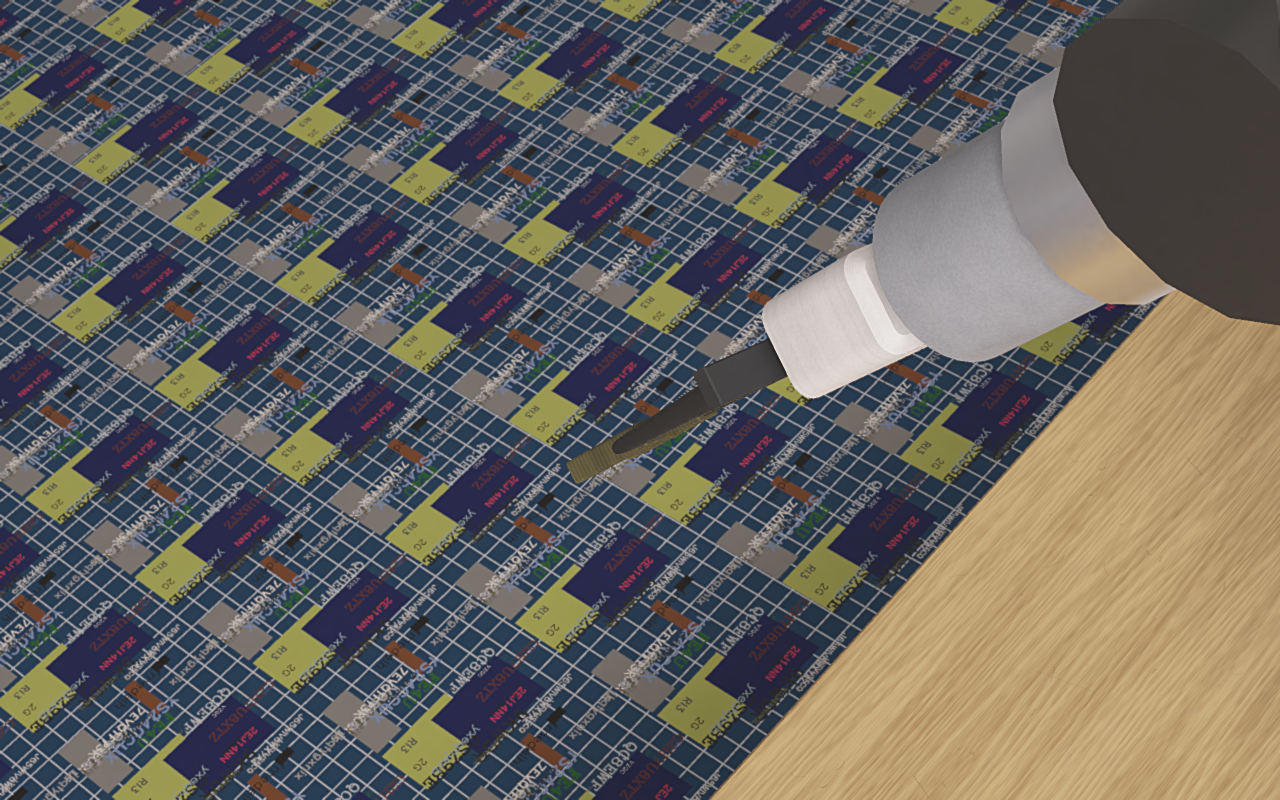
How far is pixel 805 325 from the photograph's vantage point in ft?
1.973

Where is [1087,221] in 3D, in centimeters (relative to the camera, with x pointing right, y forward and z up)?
(10.0, 52.2, 4.0)

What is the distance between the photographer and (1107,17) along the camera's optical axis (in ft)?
1.550

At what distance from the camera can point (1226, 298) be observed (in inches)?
19.75

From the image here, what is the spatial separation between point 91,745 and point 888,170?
89.2 cm

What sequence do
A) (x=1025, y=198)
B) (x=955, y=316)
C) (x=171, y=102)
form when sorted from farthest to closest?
(x=171, y=102)
(x=955, y=316)
(x=1025, y=198)

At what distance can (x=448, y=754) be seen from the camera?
6.079ft

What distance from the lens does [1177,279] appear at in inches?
20.09

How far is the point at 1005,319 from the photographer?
1.851 ft

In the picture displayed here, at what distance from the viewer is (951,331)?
57.5 centimetres

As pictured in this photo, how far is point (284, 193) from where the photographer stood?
2326 millimetres

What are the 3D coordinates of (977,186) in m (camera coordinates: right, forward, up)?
(0.079, 0.551, 0.050)

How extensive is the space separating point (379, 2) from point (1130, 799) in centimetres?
168.6

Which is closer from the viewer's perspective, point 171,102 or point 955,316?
point 955,316

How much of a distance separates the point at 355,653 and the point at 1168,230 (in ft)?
4.903

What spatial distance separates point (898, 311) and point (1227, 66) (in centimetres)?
14.2

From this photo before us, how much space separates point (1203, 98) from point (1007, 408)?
153.8 cm

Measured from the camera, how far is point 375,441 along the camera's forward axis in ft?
6.845

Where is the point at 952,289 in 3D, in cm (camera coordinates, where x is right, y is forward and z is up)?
(7.5, 56.4, 2.7)

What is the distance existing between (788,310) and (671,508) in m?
1.379

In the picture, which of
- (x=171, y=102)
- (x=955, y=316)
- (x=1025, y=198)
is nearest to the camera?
(x=1025, y=198)

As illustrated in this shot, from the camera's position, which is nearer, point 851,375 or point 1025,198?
point 1025,198
